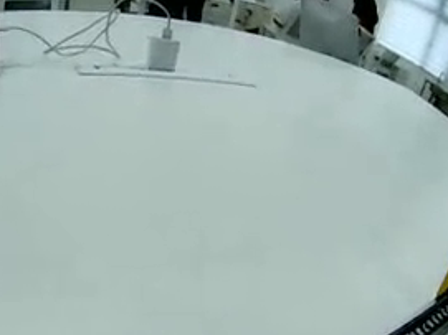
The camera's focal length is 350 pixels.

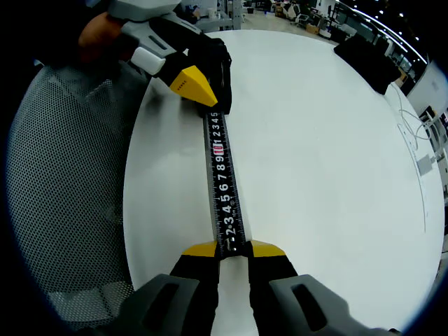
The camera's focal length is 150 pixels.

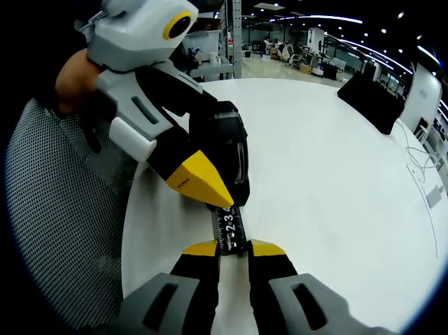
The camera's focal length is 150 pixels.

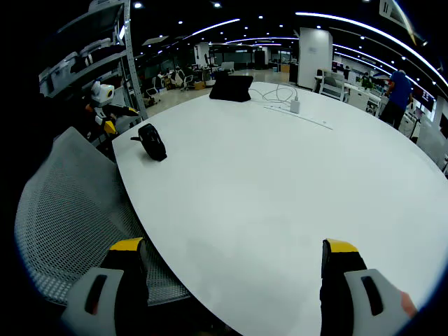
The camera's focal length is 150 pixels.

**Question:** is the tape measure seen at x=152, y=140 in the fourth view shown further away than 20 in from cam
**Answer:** No

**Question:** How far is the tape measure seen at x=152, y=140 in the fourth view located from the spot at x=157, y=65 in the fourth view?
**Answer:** approx 248.7 in

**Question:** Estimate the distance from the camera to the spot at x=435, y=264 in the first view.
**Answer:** 12.3 in or so.

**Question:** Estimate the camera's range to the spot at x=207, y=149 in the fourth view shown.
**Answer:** Looks like 14.5 in.

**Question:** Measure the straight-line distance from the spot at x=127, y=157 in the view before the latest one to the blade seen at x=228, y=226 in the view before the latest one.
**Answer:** Somewhere around 6.9 in.

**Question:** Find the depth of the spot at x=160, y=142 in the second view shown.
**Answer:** About 6.5 in.

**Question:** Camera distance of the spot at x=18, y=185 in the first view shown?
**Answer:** Roughly 9.0 in.

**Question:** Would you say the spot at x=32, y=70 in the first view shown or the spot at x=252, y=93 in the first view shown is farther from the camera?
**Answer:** Looks like the spot at x=252, y=93 in the first view shown.

